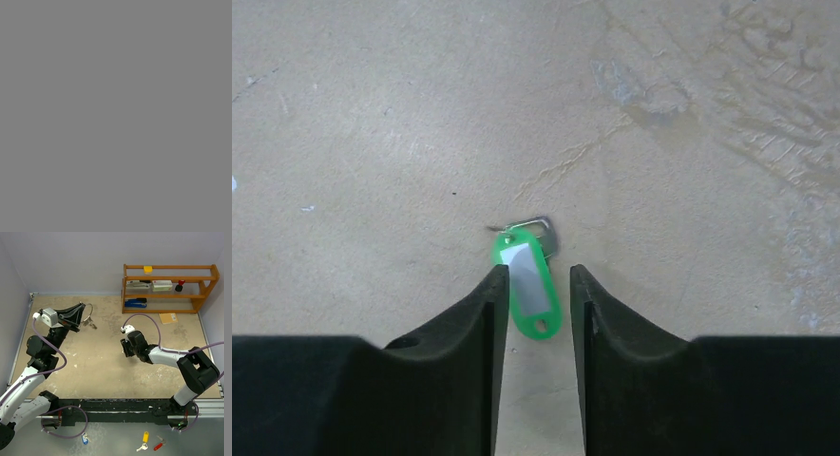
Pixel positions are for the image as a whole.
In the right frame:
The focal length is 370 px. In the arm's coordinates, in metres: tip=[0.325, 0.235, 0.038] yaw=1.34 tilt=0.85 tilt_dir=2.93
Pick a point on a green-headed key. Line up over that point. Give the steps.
Green-headed key: at (531, 281)
Where the gripper would land: (540, 266)
Error right in the image ≈ -0.004 m
Error up in the image ≈ -0.007 m
Image right, in the arm's axes = (cos(yaw), sin(yaw)) = (cos(1.34), sin(1.34)) = (0.229, 0.973)
Image up, in the arm's axes = (-sin(yaw), cos(yaw)) = (-0.973, 0.229)
Move = error right × image right + error up × image up = -0.004 × (0.229, 0.973) + (-0.007) × (-0.973, 0.229) = (0.006, -0.005) m
New position = tip + move = (0.325, 0.235) + (0.006, -0.005) = (0.331, 0.230) m
Distance to move = √(0.006² + (-0.005)²) = 0.008 m
Lined up before the move (within 0.02 m)? 0.008 < 0.02, so yes
